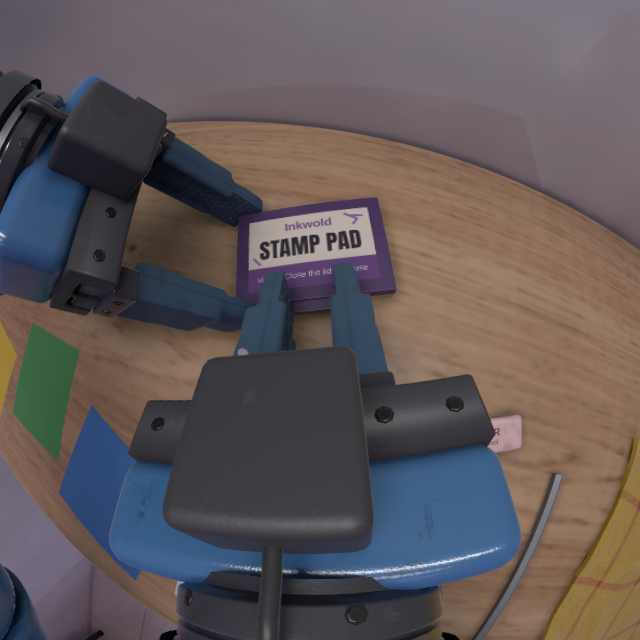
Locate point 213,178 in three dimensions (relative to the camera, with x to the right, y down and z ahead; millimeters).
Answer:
(-60, -79, 148)

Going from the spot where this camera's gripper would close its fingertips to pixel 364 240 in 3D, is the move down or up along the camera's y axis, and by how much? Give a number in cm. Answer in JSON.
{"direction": "up", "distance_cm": 3.0}

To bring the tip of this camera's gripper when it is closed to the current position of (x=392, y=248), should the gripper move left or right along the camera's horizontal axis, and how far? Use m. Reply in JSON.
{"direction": "right", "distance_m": 0.049}

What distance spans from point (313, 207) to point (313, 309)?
67 mm

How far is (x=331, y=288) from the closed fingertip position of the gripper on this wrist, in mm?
11

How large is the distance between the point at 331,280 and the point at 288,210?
5.6 cm

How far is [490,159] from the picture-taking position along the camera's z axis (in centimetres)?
18.5

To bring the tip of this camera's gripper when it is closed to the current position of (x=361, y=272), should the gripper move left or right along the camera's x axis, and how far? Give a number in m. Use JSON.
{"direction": "right", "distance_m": 0.027}

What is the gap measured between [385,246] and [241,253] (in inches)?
3.36

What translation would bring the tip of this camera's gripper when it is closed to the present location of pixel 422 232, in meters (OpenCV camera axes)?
(0.070, -0.041, 0.023)

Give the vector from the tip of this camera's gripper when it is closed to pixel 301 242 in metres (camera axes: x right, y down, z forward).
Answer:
(-0.007, -0.029, 0.014)

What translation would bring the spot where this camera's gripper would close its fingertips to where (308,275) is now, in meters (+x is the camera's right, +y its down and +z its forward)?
(-0.002, -0.009, 0.008)

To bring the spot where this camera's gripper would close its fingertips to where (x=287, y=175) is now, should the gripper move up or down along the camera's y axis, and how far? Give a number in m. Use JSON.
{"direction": "up", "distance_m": 0.092}

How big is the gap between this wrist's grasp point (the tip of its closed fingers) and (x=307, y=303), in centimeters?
0.8

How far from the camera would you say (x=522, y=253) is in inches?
6.67

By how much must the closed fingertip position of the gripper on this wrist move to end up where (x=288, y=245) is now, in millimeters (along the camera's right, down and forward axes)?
(-15, -28, 14)

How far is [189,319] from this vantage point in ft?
0.426

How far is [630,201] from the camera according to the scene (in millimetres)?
132

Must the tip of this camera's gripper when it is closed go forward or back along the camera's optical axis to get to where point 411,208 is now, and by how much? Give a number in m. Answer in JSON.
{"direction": "forward", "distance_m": 0.029}

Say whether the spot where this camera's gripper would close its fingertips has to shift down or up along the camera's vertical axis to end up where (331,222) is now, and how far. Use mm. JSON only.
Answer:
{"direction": "up", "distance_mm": 42}
